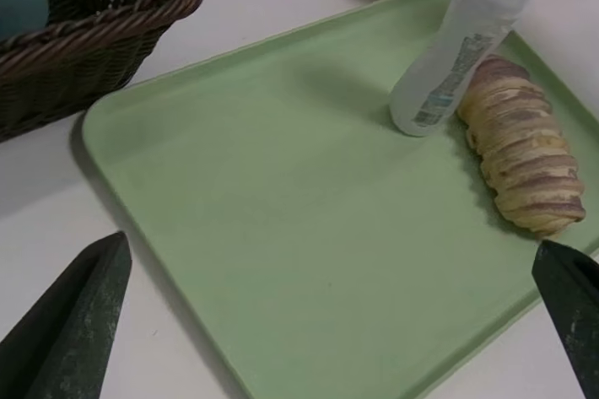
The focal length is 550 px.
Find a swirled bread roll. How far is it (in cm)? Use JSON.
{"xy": [515, 132], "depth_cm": 38.4}
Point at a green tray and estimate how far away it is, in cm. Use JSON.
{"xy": [342, 255], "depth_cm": 35.4}
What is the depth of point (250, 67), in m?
0.40
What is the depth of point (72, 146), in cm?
34.5
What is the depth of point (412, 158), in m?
0.40
